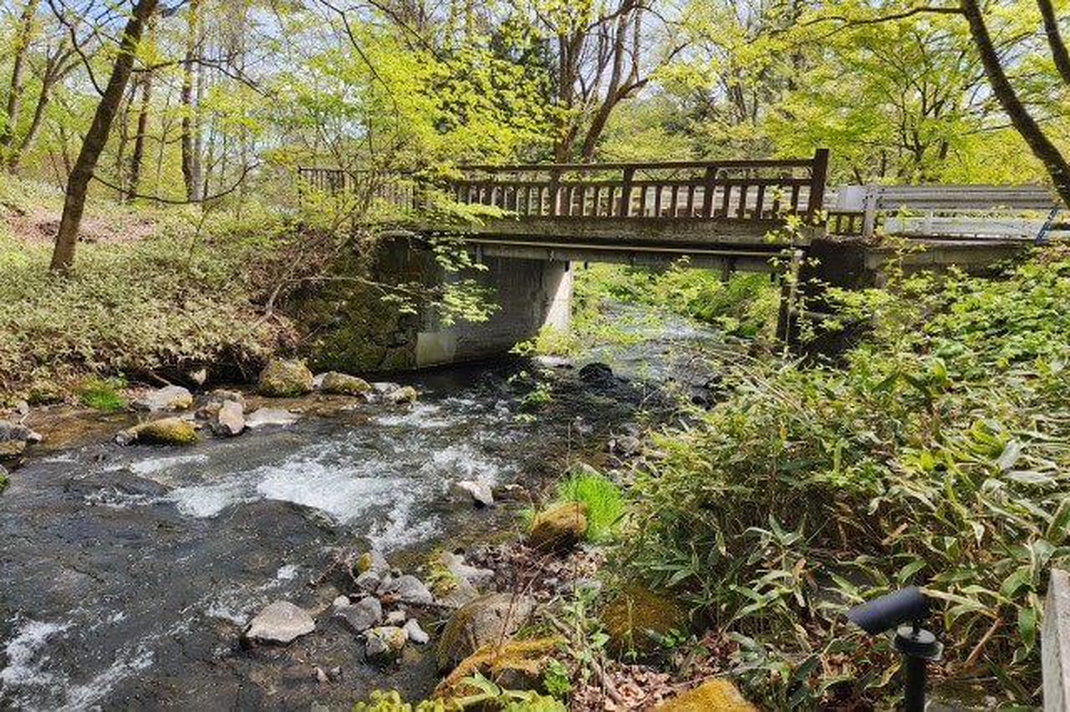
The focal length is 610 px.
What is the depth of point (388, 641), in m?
4.469
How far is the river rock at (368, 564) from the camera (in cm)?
555.5
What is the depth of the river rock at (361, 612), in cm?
484.0
